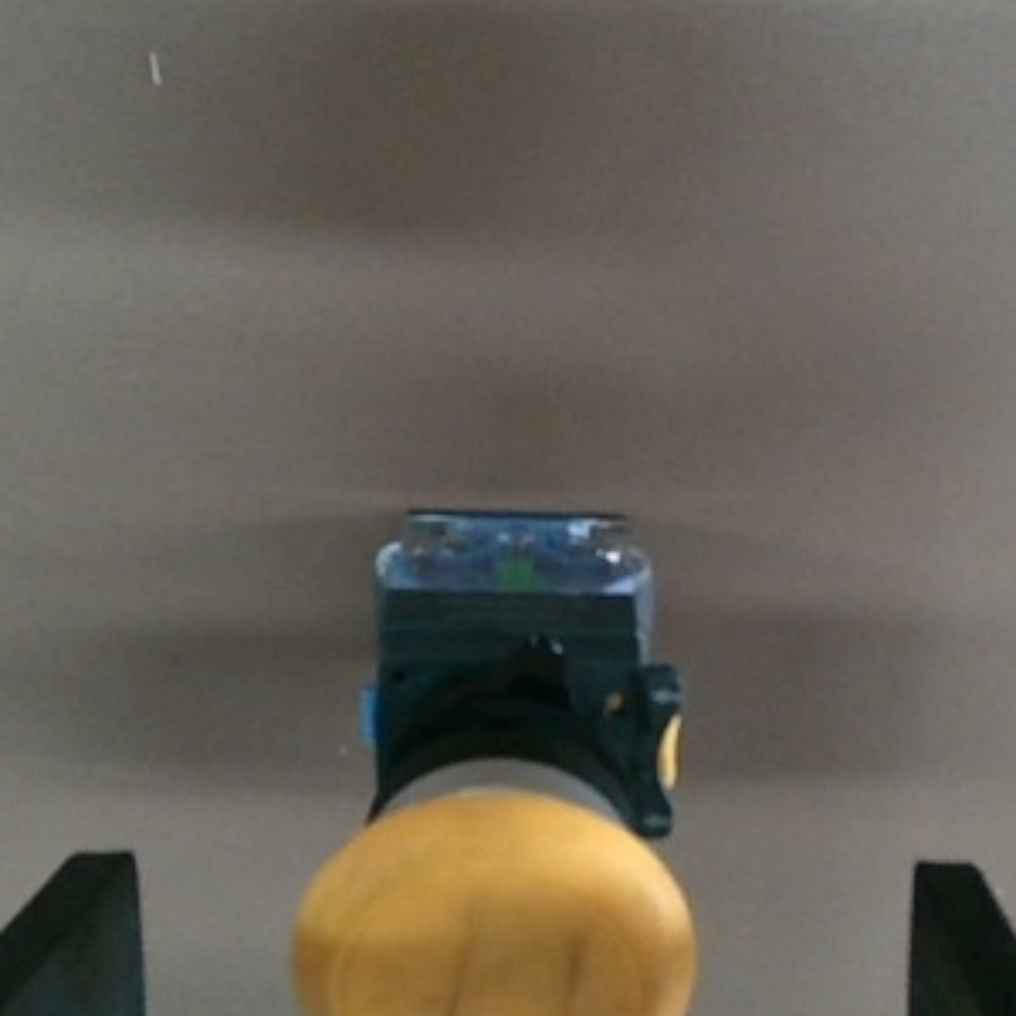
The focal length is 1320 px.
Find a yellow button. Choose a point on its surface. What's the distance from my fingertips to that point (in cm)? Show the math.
Where the fingertips would meet: at (538, 895), depth ≈ 16.4 cm
Yellow button: at (492, 946), depth ≈ 11.9 cm
Forward = object depth − fingertip depth = 11.9 − 16.4 = -4.5 cm
Right of the fingertips ≈ -0.1 cm
Down from the fingertips ≈ -1.2 cm
Distance = √(forward² + right² + down²) = √((-4.5)² + (-0.1)² + (-1.2)²) = 4.7 cm
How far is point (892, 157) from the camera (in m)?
0.18
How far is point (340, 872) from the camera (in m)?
0.12
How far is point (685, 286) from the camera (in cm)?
18.1
